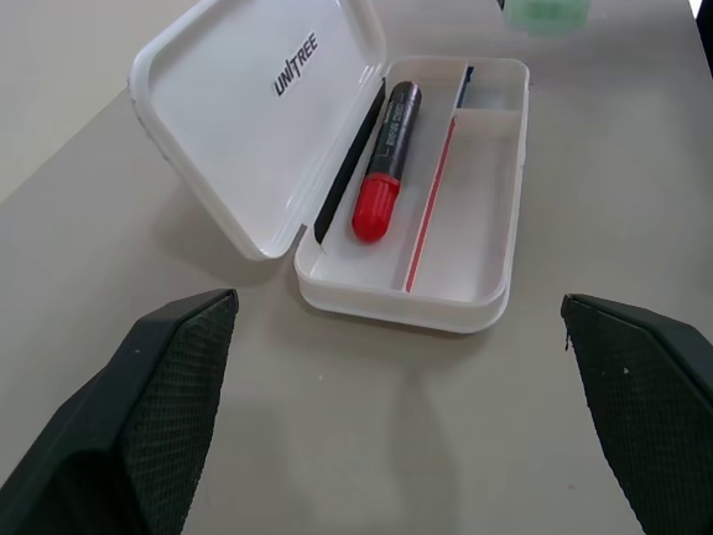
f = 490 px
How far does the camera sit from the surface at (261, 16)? about 17.7cm
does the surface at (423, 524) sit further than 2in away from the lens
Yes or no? yes
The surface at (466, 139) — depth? about 24.1cm
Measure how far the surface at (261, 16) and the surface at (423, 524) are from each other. about 17.6cm
